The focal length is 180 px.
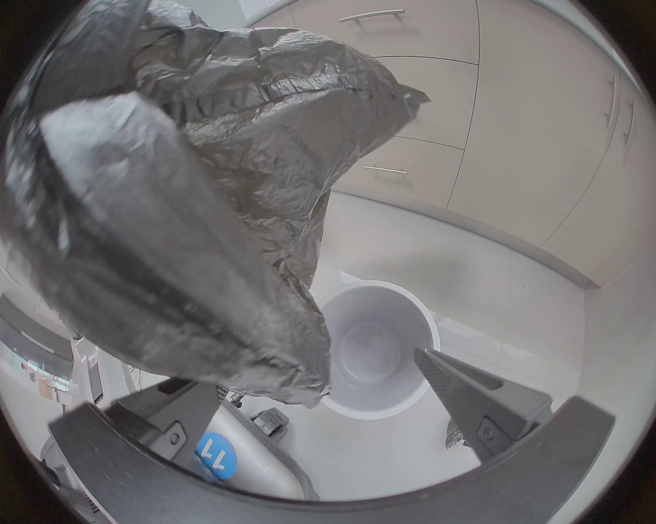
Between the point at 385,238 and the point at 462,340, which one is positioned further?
the point at 385,238

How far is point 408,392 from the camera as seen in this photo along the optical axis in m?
0.227

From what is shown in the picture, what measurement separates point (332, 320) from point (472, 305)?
0.451m

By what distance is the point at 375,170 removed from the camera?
567mm

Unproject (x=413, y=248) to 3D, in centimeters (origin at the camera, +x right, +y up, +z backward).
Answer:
(31.2, 5.0, -60.3)

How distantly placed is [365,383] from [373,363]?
0.060m

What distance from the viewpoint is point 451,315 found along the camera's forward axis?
1.499 ft

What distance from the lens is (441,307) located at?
1.563 ft

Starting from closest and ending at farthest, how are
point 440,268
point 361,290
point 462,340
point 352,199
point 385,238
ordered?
point 361,290
point 462,340
point 440,268
point 385,238
point 352,199

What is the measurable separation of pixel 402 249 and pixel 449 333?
1.049 feet

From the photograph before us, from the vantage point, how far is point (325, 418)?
0.376 metres

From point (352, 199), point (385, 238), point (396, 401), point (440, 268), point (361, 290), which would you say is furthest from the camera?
point (352, 199)

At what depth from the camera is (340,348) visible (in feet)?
1.563

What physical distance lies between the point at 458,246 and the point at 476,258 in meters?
0.080

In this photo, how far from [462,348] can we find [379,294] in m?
0.348

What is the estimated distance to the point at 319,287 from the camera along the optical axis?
0.602 meters

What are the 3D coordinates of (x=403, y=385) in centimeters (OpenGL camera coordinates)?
(14.1, -22.8, -27.2)

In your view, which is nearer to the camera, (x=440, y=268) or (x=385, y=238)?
(x=440, y=268)

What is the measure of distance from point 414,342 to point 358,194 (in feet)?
2.161

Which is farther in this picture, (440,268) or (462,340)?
(440,268)

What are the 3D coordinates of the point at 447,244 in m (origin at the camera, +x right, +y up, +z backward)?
(0.447, 0.069, -0.581)

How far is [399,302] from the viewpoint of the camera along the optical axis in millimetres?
322

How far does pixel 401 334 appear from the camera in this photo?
0.400 meters
